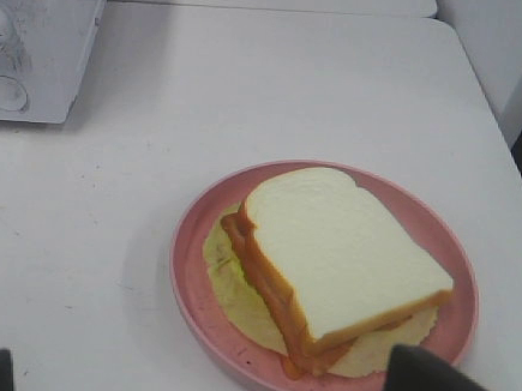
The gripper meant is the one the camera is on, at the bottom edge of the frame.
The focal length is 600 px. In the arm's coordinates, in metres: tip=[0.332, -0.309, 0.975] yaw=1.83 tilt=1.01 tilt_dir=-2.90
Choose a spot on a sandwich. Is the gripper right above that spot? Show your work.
Sandwich: at (343, 259)
Where the gripper would land: below the image
Offset right in the image ≈ 0.104 m
Offset up in the image ≈ 0.168 m
Image right, in the arm's axes = (cos(yaw), sin(yaw)) = (cos(1.83), sin(1.83)) = (-0.256, 0.967)
Image up, in the arm's axes = (-sin(yaw), cos(yaw)) = (-0.967, -0.256)
Move = offset right · image right + offset up · image up = 0.104 · (-0.256, 0.967) + 0.168 · (-0.967, -0.256) = (-0.189, 0.058) m
Target = tip + move = (0.332, -0.309) + (-0.189, 0.058) = (0.143, -0.251) m
Length of the move = √((-0.189)² + 0.058²) = 0.198 m
Lined up (within 0.02 m)? 0.198 ≥ 0.02, so no
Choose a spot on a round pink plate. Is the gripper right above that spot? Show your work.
Round pink plate: at (199, 295)
Where the gripper would land: below the image
Offset right in the image ≈ 0.014 m
Offset up in the image ≈ 0.166 m
Image right, in the arm's axes = (cos(yaw), sin(yaw)) = (cos(1.83), sin(1.83)) = (-0.256, 0.967)
Image up, in the arm's axes = (-sin(yaw), cos(yaw)) = (-0.967, -0.256)
Move = offset right · image right + offset up · image up = 0.014 · (-0.256, 0.967) + 0.166 · (-0.967, -0.256) = (-0.164, -0.029) m
Target = tip + move = (0.332, -0.309) + (-0.164, -0.029) = (0.168, -0.338) m
Length of the move = √((-0.164)² + (-0.029)²) = 0.167 m
Lined up (within 0.02 m)? 0.167 ≥ 0.02, so no
